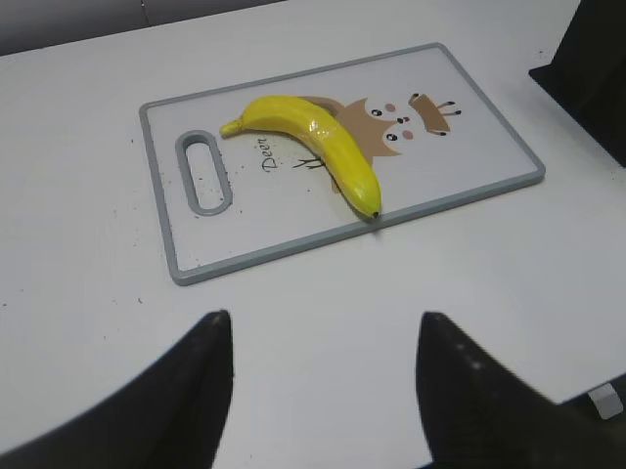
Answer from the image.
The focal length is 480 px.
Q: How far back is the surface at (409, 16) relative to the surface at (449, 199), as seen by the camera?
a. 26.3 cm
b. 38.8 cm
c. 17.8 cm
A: c
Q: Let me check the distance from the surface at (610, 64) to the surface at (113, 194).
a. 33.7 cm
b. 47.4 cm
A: b
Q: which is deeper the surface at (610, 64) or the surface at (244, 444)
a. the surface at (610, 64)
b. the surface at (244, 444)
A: a
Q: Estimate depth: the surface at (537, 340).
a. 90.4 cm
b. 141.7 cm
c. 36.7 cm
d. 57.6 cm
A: c
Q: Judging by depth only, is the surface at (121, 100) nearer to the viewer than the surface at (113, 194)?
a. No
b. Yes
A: a
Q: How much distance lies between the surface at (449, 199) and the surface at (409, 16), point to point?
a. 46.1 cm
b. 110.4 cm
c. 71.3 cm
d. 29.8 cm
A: d
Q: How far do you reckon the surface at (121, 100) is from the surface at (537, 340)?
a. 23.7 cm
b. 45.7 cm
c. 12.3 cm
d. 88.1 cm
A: b
